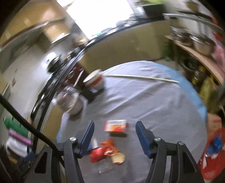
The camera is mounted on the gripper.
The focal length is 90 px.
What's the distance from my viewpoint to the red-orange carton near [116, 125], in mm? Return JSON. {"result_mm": 316}
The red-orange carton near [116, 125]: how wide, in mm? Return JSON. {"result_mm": 49}
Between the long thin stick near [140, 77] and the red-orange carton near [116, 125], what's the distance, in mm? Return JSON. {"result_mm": 299}
